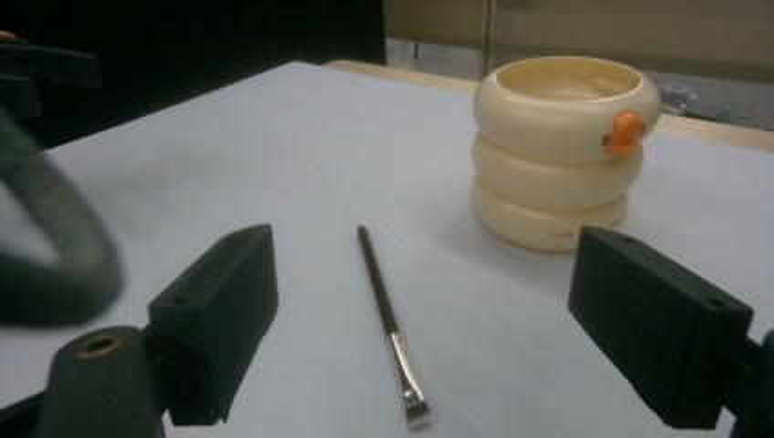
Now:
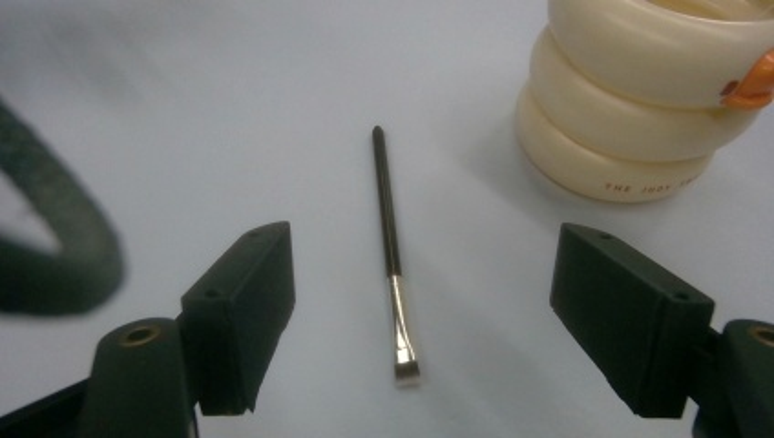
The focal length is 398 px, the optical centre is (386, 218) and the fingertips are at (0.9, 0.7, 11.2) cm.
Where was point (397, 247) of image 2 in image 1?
[391, 311]
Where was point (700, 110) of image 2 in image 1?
[597, 162]
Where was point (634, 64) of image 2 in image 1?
[540, 136]
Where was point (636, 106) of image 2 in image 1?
[555, 168]
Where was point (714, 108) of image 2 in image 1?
[606, 159]
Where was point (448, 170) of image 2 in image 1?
[426, 250]
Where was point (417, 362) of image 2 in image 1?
[425, 402]
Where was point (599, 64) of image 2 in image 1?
[519, 142]
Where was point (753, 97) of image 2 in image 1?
[623, 144]
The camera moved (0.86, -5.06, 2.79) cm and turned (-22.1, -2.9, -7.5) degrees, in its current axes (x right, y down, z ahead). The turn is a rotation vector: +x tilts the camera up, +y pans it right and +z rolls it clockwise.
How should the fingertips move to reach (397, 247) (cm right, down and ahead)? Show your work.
Match in image 1: (391, 311)
Lens distortion: small
Corrected for the turn = (391, 311) rotated by (22.1, 2.9, 7.5) degrees = (409, 157)
Disparity in y = 157 - 247 = -90 px
Pixels from centre = 157 - 218 = -61 px
Depth = (focal length * move down - pixels from centre * move ahead) / disparity = (398 * (-5.06) - (-61) * 2.79) / (-90) = (-2013.88 - (-170.19)) / (-90) = -1843.69 / (-90) = 20.5 cm
Right of the camera = (x - centre x) * depth / focal length = (397 - 386) * 20.5 / 398 = 0.6 cm
Down from the camera = (y - centre y) * depth / focal length = (247 - 218) * 20.5 / 398 = 1.5 cm
Offset = (right, down, depth) - fingertips = (0.6, 1.5, 20.5) - (0.9, 0.7, 11.2) = (-0.3, 0.8, 9.3) cm
Would the fingertips close on that exact spot? no
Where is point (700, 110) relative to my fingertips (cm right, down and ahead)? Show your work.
Match in image 1: (597, 162)
Lens distortion: small
Corrected for the turn = (597, 162) rotated by (22.1, 2.9, 7.5) degrees = (671, 20)
Disparity in y = 20 - 110 = -90 px
Pixels from centre = 20 - 218 = -198 px
Depth = (focal length * move down - pixels from centre * move ahead) / disparity = (398 * (-5.06) - (-198) * 2.79) / (-90) = (-2013.88 - (-552.42)) / (-90) = -1461.46 / (-90) = 16.2 cm
Right of the camera: about 12.9 cm
Down from the camera: about -4.5 cm
Offset = (right, down, depth) - fingertips = (12.9, -4.5, 16.2) - (0.9, 0.7, 11.2) = (12.0, -5.2, 5.0) cm
Would the fingertips close on that exact spot? no
